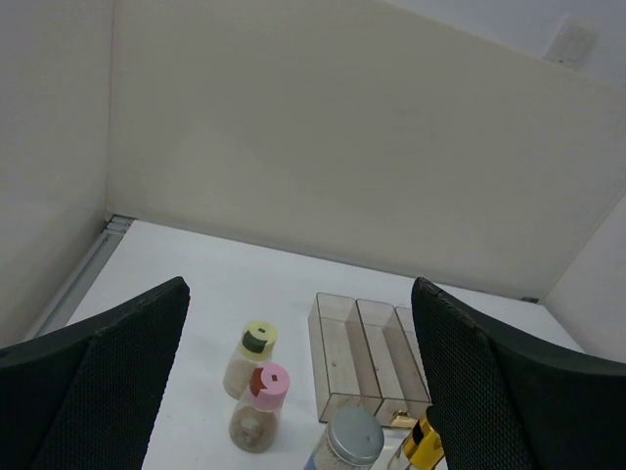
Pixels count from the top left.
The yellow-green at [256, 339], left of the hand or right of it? left
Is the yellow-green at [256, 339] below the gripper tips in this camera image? yes
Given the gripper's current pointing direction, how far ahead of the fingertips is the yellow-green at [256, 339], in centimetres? 13.6cm
